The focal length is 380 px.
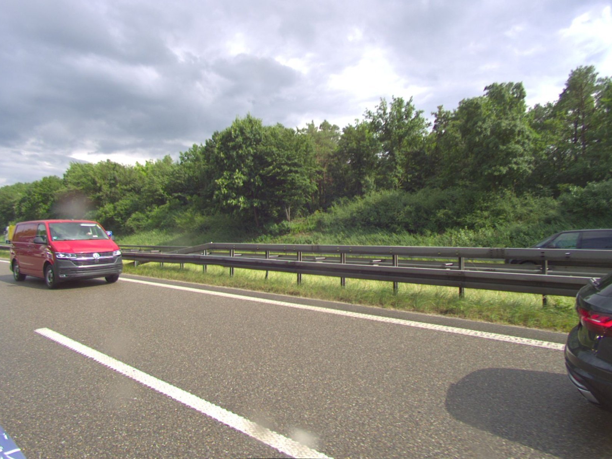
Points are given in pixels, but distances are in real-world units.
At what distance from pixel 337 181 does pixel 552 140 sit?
23.5m

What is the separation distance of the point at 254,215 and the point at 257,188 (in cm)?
871

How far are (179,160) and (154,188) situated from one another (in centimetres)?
746

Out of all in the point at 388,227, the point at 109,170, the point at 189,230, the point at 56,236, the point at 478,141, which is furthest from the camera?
the point at 109,170

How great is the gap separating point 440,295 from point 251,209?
43.4 m

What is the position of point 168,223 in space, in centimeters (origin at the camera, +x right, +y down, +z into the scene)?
(-2197, -100, 5983)

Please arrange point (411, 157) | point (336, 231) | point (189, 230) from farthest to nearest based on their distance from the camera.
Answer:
point (189, 230) → point (411, 157) → point (336, 231)

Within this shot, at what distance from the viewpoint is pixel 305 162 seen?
4492cm

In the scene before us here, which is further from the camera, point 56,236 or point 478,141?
point 478,141

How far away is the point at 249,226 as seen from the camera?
158ft

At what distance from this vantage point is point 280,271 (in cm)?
1001

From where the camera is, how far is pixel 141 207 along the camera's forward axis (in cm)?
6893

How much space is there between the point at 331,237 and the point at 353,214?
3.13 meters

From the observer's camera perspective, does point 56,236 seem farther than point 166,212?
No

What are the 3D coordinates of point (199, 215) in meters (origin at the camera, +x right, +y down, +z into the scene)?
(-16.70, -2.08, 59.11)

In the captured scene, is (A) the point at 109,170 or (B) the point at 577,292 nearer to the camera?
(B) the point at 577,292

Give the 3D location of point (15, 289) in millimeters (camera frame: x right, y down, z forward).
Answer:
(-8214, 1645, 10333)

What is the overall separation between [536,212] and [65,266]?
3136cm

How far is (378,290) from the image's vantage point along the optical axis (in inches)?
331

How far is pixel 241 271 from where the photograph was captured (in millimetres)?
12222

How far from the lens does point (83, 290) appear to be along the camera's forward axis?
10133 mm

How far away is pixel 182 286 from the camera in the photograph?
37.5 feet

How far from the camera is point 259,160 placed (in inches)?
1749
